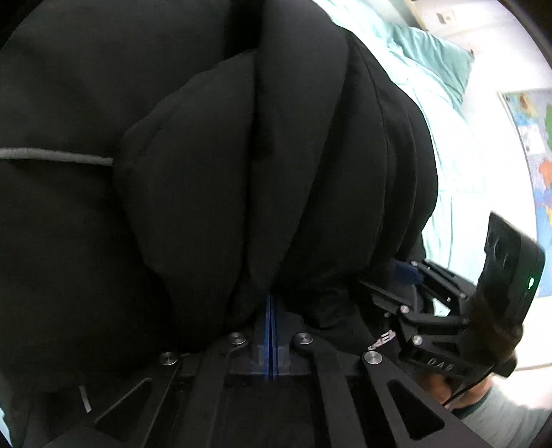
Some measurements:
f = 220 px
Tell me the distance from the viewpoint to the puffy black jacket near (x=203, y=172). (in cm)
7.1 centimeters

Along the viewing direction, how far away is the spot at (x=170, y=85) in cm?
8.8 centimeters

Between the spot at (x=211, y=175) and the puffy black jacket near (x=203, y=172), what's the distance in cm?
0.3 centimeters

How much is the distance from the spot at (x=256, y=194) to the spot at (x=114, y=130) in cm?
7.2 centimeters

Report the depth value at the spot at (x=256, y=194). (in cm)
7.9 centimeters

